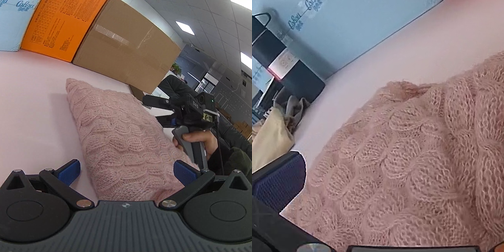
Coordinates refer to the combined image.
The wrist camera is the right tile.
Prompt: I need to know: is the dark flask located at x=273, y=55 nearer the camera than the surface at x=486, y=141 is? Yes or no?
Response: No.

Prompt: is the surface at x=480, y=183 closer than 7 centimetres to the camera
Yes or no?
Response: No.

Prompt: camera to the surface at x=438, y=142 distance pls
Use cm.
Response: I'd say 12.1 centimetres.

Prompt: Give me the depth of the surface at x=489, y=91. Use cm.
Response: Looks like 12.2 centimetres.

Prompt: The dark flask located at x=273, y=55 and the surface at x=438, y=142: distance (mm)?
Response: I'd say 621 millimetres.

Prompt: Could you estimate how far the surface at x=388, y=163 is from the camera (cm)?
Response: About 13.4 centimetres from the camera.

